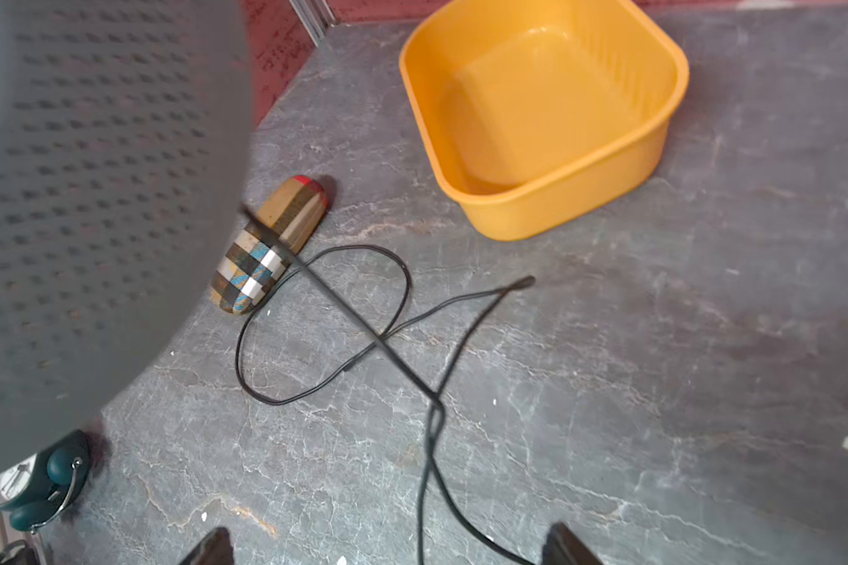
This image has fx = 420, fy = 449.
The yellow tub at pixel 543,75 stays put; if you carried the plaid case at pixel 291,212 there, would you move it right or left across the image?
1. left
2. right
2

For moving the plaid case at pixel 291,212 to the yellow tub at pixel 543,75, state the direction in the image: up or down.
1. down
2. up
2

